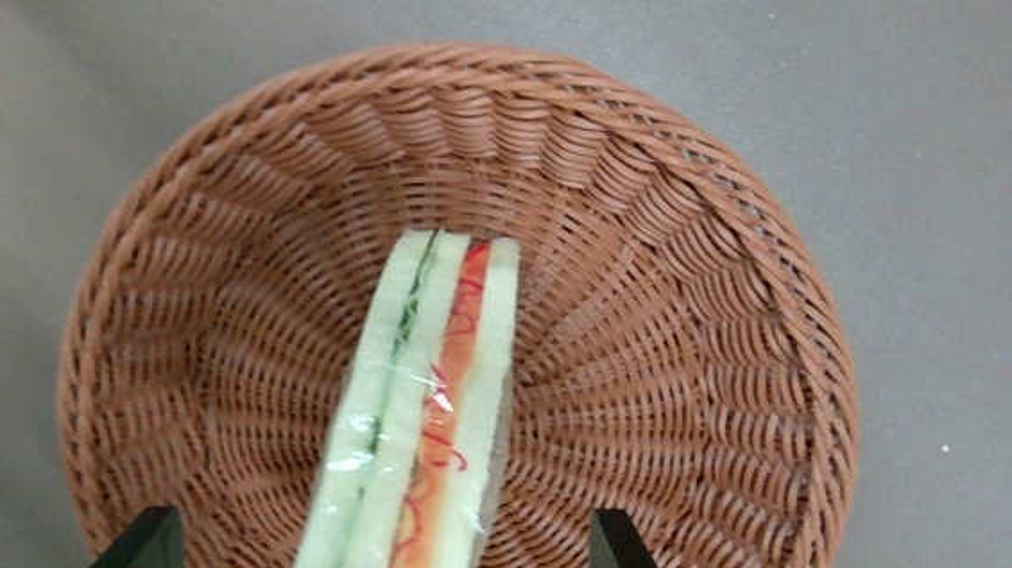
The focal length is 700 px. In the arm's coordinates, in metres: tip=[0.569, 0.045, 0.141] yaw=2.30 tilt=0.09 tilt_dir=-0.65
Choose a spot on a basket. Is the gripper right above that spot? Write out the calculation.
Basket: at (672, 323)
Where the gripper would land: (417, 437)
Offset right in the image ≈ 0.095 m
Offset up in the image ≈ 0.019 m
Image right, in the arm's axes = (cos(yaw), sin(yaw)) = (cos(2.30), sin(2.30)) = (-0.666, 0.746)
Image up, in the arm's axes = (-sin(yaw), cos(yaw)) = (-0.746, -0.666)
Move = offset right × image right + offset up × image up = 0.095 × (-0.666, 0.746) + 0.019 × (-0.746, -0.666) = (-0.077, 0.058) m
New position = tip + move = (0.569, 0.045) + (-0.077, 0.058) = (0.492, 0.103) m
Length of the move = √((-0.077)² + 0.058²) = 0.096 m
Lined up (within 0.02 m)? 0.096 ≥ 0.02, so no
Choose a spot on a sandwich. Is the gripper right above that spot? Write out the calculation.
Sandwich: at (403, 466)
Where the gripper would land: (417, 437)
Offset right in the image ≈ -0.002 m
Offset up in the image ≈ -0.007 m
Image right, in the arm's axes = (cos(yaw), sin(yaw)) = (cos(2.30), sin(2.30)) = (-0.666, 0.746)
Image up, in the arm's axes = (-sin(yaw), cos(yaw)) = (-0.746, -0.666)
Move = offset right × image right + offset up × image up = -0.002 × (-0.666, 0.746) + (-0.007) × (-0.746, -0.666) = (0.007, 0.003) m
New position = tip + move = (0.569, 0.045) + (0.007, 0.003) = (0.576, 0.048) m
Length of the move = √(0.007² + 0.003²) = 0.008 m
Lined up (within 0.02 m)? 0.008 < 0.02, so yes
